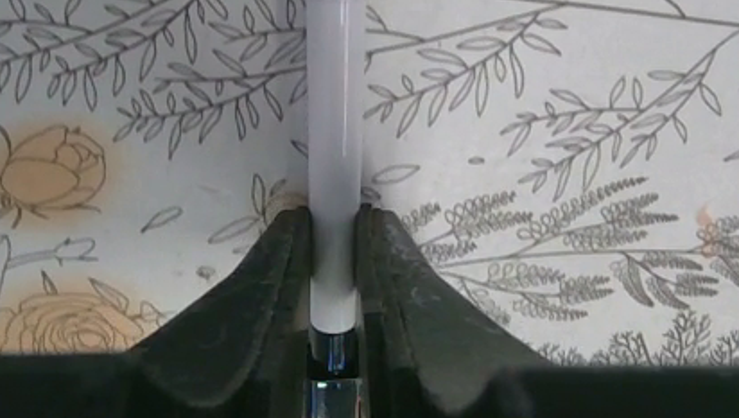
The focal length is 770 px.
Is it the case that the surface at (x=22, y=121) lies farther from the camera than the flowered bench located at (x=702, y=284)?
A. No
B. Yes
A. No
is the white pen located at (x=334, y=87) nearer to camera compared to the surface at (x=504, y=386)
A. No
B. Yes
A. No
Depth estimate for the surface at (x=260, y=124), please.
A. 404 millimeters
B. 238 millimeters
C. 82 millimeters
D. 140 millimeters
D. 140 millimeters
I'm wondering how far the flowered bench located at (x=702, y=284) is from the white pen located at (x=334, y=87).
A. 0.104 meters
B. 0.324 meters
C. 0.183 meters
A. 0.104 meters
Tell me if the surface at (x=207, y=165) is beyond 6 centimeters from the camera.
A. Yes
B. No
A. Yes
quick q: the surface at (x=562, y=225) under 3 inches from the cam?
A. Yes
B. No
B. No
